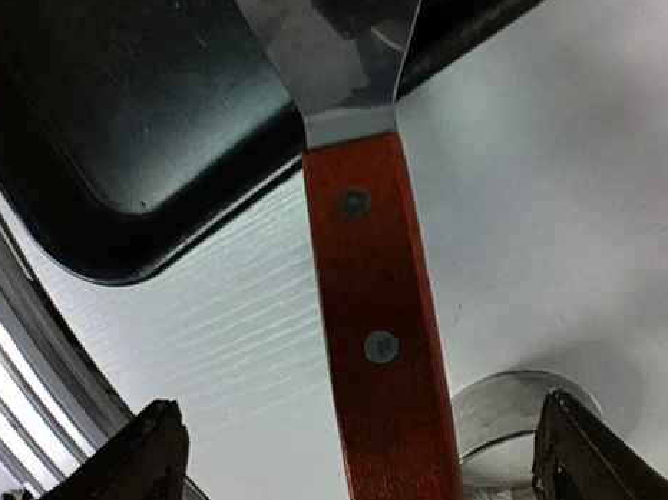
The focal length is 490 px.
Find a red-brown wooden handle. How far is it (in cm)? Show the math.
Location: (392, 403)
Edge pixels: (327, 344), (435, 326)
Apparent size = √((435 - 327)² + (344 - 326)²) = 109 px
Real size ≈ 2.1 cm
Distance from the camera = focal length · real size / apparent size = 490 · 2.1 / 109 = 9.4 cm
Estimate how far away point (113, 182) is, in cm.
15.8
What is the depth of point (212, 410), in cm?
17.6
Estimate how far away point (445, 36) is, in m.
0.12
